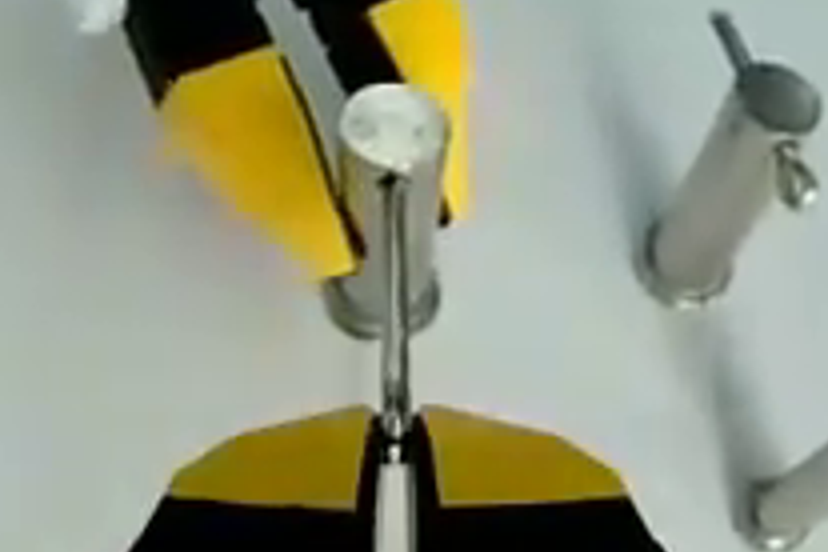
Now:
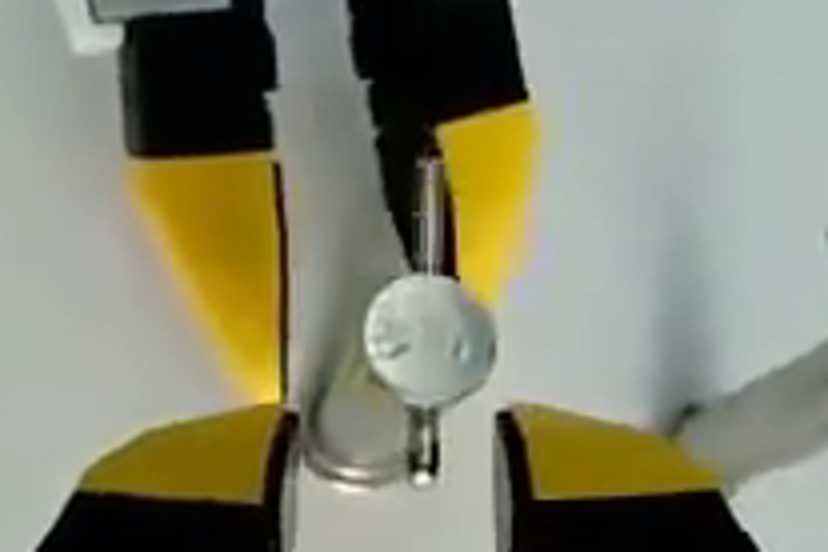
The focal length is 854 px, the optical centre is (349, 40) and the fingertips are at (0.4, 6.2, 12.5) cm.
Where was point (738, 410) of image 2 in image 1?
[691, 196]
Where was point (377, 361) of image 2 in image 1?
[354, 143]
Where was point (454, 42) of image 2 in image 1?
out of view
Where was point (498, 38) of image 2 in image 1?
out of view
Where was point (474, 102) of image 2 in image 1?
out of view
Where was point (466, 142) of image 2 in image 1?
[396, 17]
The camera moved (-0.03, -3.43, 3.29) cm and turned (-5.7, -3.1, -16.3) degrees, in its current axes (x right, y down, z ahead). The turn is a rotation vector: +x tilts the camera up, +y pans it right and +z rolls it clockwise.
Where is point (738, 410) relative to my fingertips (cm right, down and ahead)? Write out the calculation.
In image 1: (691, 196)
Lens distortion: too large to triangulate
Estimated depth ≈ 14.1 cm
Right of the camera ≈ 7.5 cm
Down from the camera ≈ 7.1 cm
From the fingertips = (right, down, depth) - fingertips = (7.5, 7.1, 14.1) - (0.4, 6.2, 12.5) = (7.1, 0.9, 1.6) cm
Is that point where the fingertips would close? no
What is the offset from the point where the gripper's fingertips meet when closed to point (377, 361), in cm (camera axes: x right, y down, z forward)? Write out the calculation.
In image 1: (354, 143)
Lens distortion: small
With the camera's turn undone = (354, 143) rotated by (5.7, 3.1, 16.3) degrees = (382, 63)
Disparity in y = 63 - 361 = -298 px
Pixels from centre = 63 - 40 = 23 px
Depth = (focal length · move down - pixels from centre · move ahead) / disparity = (854 · (-3.43) - 23 · 3.29) / (-298) = (-2929.22 - 75.67) / (-298) = -3004.89 / (-298) = 10.1 cm
Right of the camera ≈ 0.3 cm
Down from the camera ≈ 4.0 cm
From the fingertips = (right, down, depth) - fingertips = (0.3, 4.0, 10.1) - (0.4, 6.2, 12.5) = (-0.1, -2.2, -2.4) cm
Is that point where the fingertips would close? no
